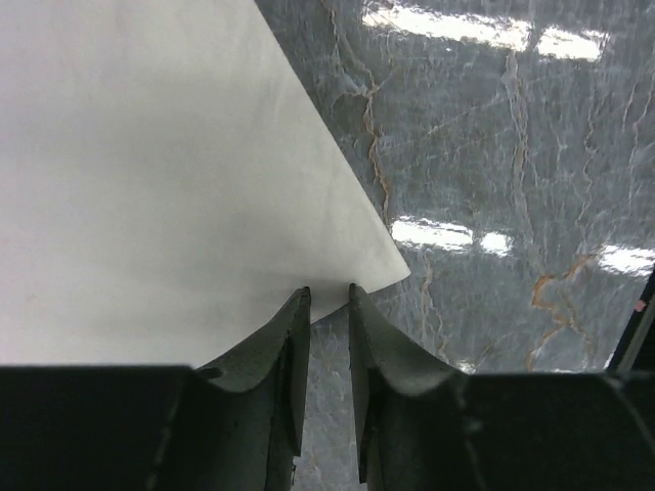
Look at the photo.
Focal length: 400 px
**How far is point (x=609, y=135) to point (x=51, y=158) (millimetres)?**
184 mm

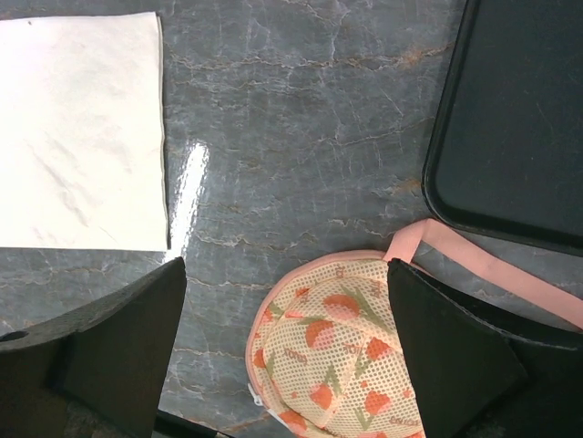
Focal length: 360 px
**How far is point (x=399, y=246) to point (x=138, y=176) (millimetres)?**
228 mm

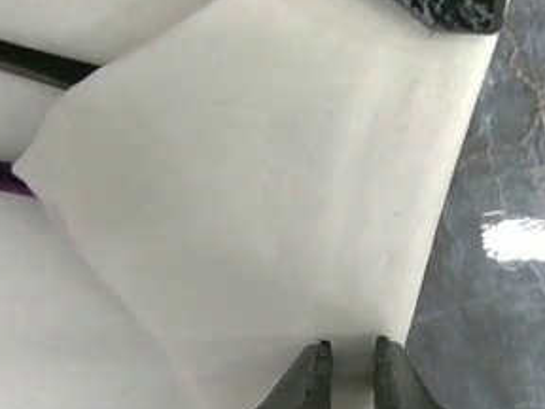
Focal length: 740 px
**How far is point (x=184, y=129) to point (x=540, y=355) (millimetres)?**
83 mm

